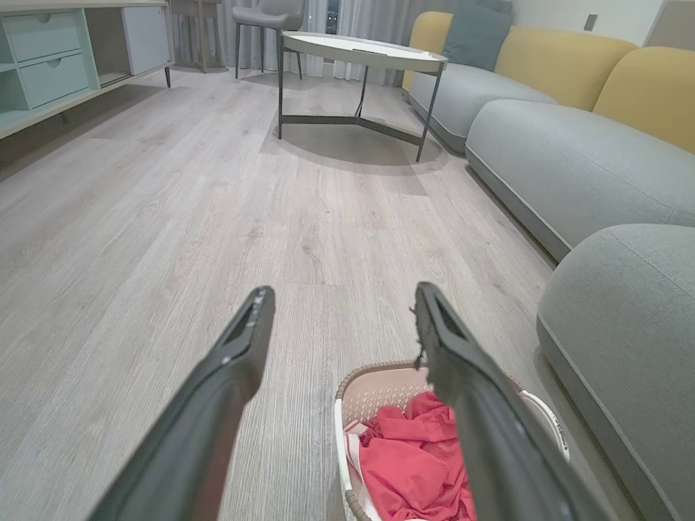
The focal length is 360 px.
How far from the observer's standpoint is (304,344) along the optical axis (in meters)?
0.766

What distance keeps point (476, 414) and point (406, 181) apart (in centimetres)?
157.1

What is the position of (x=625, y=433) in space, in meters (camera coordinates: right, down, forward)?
(0.424, 0.264, 0.524)

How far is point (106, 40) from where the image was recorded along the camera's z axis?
5.690 ft

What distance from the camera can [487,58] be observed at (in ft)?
9.004

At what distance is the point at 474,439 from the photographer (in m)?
0.067

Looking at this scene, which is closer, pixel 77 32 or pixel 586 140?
pixel 586 140

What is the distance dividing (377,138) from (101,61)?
59.91 inches

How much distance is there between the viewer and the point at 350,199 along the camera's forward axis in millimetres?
1358

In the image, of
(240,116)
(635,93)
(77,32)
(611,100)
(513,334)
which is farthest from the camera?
(240,116)

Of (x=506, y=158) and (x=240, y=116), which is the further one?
(x=240, y=116)

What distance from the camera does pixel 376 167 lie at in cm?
166.3

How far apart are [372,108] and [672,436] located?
258.1 centimetres

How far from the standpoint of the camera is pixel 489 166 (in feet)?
4.984

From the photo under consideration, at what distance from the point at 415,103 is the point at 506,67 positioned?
0.751 m

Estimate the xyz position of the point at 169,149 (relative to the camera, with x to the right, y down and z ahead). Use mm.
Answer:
(-790, -495, 1551)

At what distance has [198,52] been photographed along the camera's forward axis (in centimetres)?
325.7

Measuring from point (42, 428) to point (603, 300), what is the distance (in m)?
0.953

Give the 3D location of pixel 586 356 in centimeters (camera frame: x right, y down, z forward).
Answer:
(41.8, 16.8, 60.8)

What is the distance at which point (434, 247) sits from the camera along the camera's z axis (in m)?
1.144

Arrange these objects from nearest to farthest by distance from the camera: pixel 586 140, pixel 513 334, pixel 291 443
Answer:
pixel 291 443 < pixel 513 334 < pixel 586 140

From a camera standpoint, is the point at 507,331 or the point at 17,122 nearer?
the point at 507,331

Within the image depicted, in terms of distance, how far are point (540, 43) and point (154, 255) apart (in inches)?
101.50
